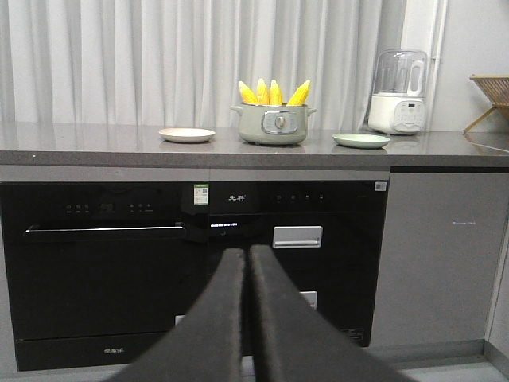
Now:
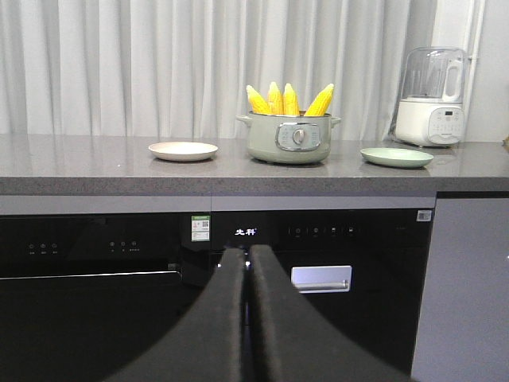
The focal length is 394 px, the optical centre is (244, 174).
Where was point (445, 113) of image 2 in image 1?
[408, 105]
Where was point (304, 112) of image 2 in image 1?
[286, 103]
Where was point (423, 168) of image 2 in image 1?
[382, 148]
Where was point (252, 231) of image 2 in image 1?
[242, 198]
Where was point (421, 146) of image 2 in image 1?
[388, 134]
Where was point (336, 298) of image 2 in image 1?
[310, 252]
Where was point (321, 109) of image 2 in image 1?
[300, 100]
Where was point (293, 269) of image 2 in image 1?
[275, 228]
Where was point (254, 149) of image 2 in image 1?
[245, 133]
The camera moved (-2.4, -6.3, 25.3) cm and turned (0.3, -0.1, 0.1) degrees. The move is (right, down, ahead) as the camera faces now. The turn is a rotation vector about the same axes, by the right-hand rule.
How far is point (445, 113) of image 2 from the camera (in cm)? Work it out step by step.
Same point in image 1: (408, 105)
Lens distortion: small
Corrected for the turn = (408, 105) rotated by (-0.3, 0.1, -0.1) degrees = (409, 107)
Shift in x = 409 - 445 = -36 px
Pixels from centre = 409 - 244 = 165 px
Depth = (focal length * move right - pixels from centre * move ahead) / shift = (394 * (-2.4) - 165 * 25.3) / (-36) = (-945.6 - 4174.5) / (-36) = -5120.1 / (-36) = 142.2 cm
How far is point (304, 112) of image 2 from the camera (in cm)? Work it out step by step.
Same point in image 1: (286, 103)
Lens distortion: small
Corrected for the turn = (286, 103) rotated by (-0.3, 0.1, -0.1) degrees = (287, 105)
Shift in x = 287 - 304 = -17 px
Pixels from centre = 287 - 244 = 43 px
Depth = (focal length * move right - pixels from centre * move ahead) / shift = (394 * (-2.4) - 43 * 25.3) / (-17) = (-945.6 - 1087.9) / (-17) = -2033.5 / (-17) = 119.6 cm
